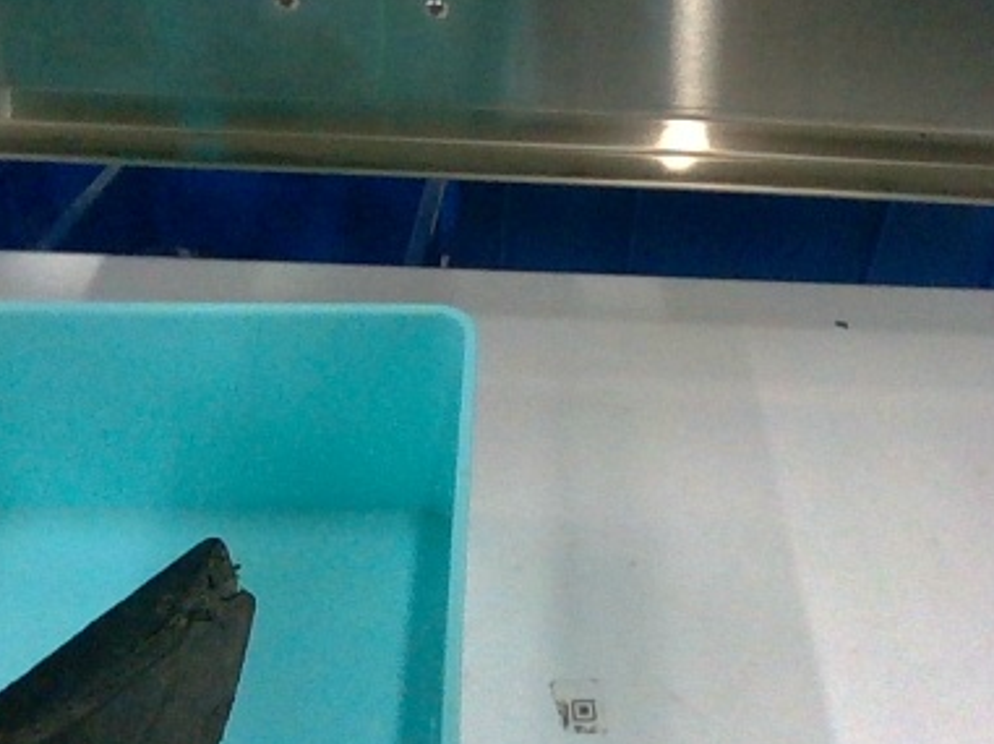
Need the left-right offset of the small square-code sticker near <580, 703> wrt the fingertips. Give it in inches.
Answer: Left 0.5 inches.
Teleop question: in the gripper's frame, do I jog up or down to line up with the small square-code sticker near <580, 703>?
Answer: Down.
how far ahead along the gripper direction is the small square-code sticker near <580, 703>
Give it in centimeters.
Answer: 16.6 centimeters.
